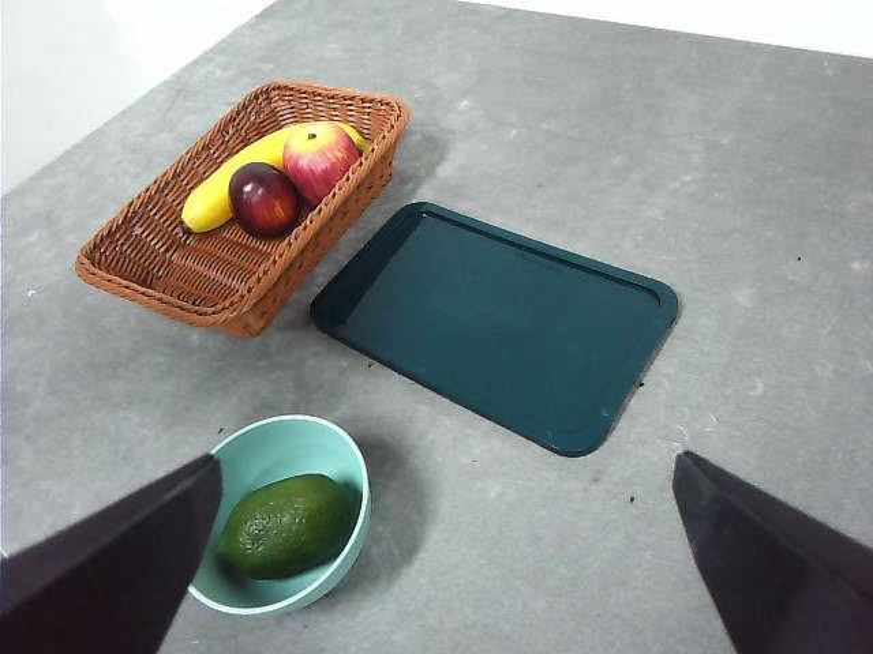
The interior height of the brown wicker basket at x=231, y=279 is 51mm.
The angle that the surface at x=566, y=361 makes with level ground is 1°.
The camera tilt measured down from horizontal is 51°.
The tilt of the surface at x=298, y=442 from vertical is 23°.
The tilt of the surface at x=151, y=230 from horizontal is 68°.
